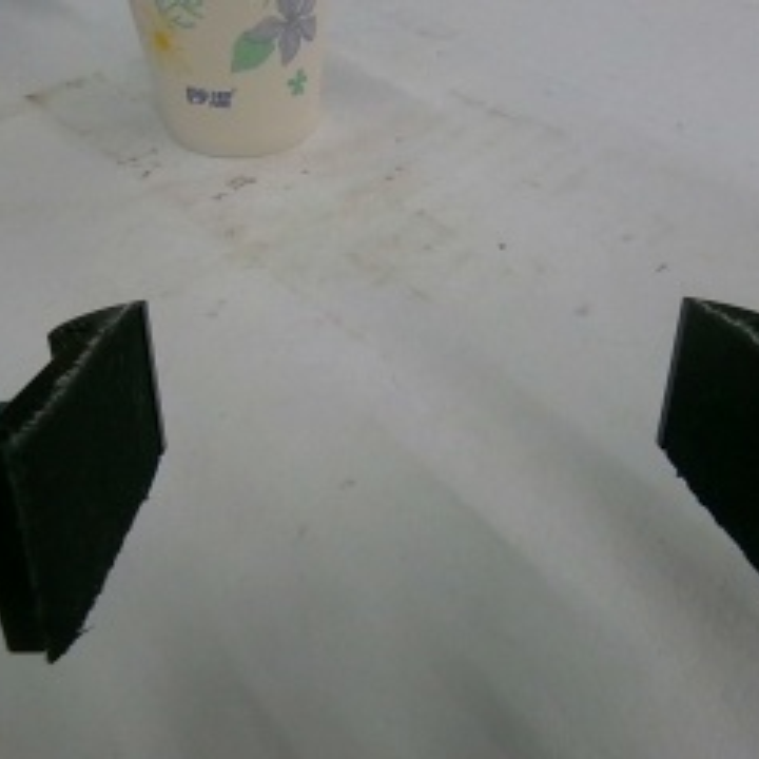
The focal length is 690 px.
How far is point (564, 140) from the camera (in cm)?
24.0
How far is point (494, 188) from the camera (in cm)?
21.8
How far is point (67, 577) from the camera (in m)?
0.08
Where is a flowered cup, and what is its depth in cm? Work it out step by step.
Pixel: (232, 52)
Endpoints: (153, 77), (320, 77)
Apparent span = 320 - 153 = 167 px
Actual span ≈ 5.3 cm
Distance = focal length * actual span / apparent span = 690 * 5.3 / 167 = 21.9 cm
